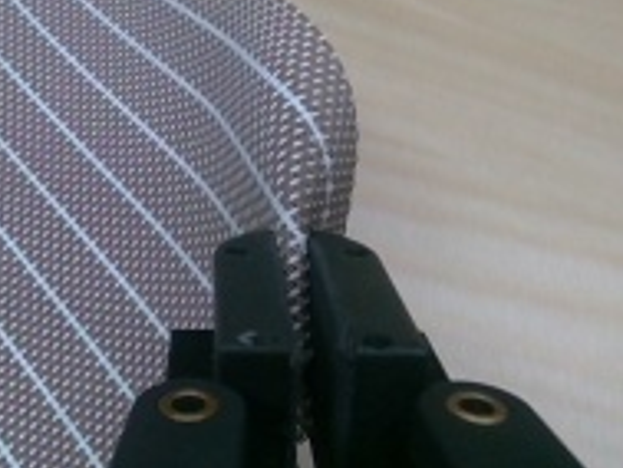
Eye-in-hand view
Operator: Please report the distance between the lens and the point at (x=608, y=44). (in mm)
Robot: 211mm
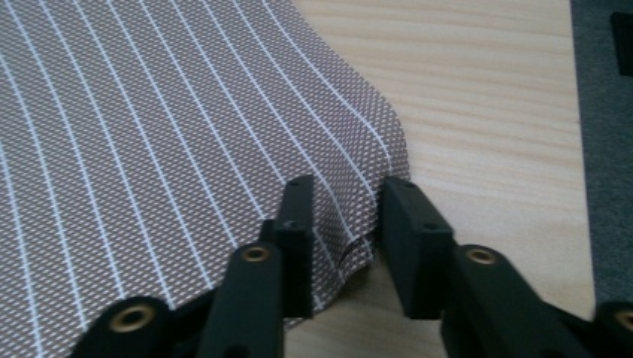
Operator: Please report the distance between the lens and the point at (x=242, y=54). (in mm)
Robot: 153mm
